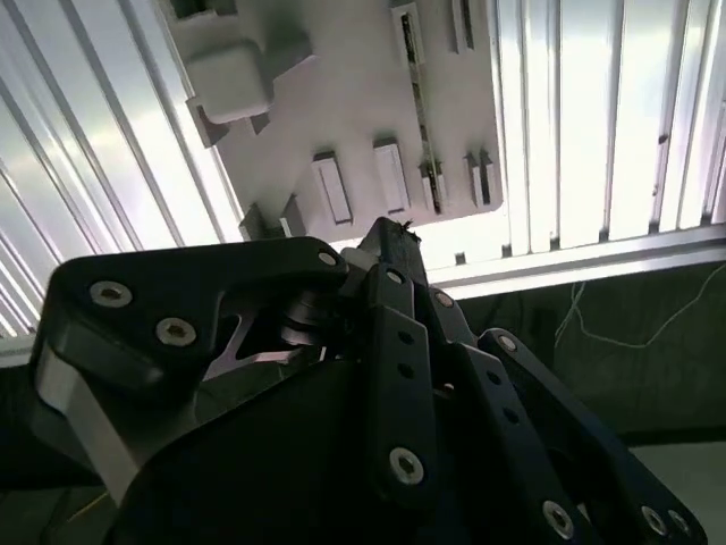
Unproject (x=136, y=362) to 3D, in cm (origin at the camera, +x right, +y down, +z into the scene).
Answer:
(-3.3, 1.4, 6.6)

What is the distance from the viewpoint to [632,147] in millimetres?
335

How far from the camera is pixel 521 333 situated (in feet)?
4.752

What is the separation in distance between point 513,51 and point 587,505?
298 mm

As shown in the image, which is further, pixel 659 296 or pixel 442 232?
pixel 659 296

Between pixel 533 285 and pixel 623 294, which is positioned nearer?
pixel 533 285

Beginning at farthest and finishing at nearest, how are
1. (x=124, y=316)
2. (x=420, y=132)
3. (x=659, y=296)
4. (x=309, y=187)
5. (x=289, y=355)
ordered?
(x=659, y=296) → (x=309, y=187) → (x=420, y=132) → (x=289, y=355) → (x=124, y=316)

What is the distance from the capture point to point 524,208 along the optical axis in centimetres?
36.5

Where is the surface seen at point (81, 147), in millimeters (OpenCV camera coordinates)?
(-223, -98, 354)

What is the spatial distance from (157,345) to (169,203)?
0.342 m

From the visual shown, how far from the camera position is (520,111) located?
0.326m

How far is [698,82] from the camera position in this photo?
30.9 centimetres

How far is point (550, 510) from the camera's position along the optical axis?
0.217 feet

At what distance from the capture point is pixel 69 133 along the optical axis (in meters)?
0.348

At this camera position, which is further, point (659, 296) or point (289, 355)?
point (659, 296)

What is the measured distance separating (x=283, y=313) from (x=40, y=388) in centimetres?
4.9

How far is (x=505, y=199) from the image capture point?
364mm

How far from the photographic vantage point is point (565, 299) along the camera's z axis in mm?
1383

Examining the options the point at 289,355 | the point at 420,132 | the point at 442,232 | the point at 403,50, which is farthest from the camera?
the point at 442,232

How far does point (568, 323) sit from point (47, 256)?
140.4 cm

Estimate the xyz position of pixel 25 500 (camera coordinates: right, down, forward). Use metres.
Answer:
(-1.366, 0.936, 1.809)

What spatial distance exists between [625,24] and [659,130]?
82 millimetres

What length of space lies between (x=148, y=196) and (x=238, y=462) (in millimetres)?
363
